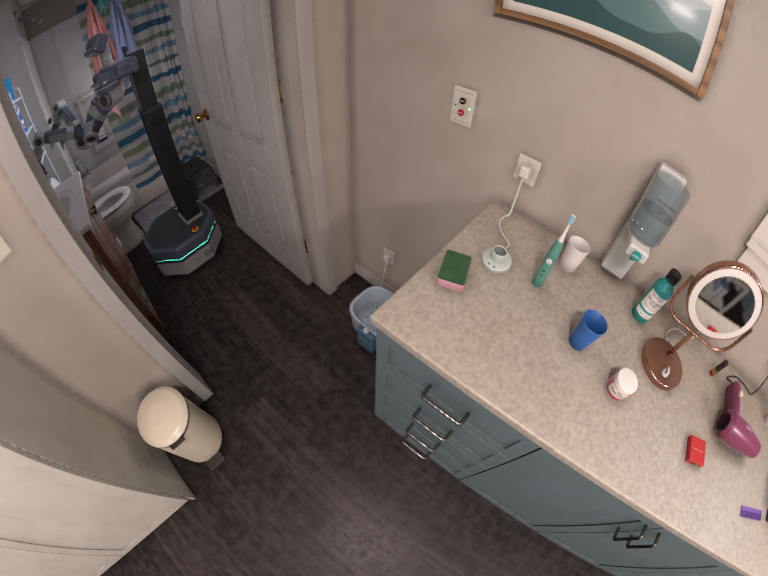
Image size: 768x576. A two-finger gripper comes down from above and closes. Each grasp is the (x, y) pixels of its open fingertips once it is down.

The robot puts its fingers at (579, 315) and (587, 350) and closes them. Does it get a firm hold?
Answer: Yes

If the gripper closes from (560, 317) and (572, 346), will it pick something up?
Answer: No

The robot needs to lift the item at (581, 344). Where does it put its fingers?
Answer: [[569, 325], [600, 345]]

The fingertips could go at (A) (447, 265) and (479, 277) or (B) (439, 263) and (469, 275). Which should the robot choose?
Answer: B

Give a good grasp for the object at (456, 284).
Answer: [[436, 267], [470, 278]]

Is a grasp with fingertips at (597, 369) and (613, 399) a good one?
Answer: No

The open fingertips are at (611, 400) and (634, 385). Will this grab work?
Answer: Yes

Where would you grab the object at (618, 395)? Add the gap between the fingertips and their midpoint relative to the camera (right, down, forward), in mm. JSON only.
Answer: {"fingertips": [[611, 371], [628, 400]], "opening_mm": 80, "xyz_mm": [521, 216, 560]}

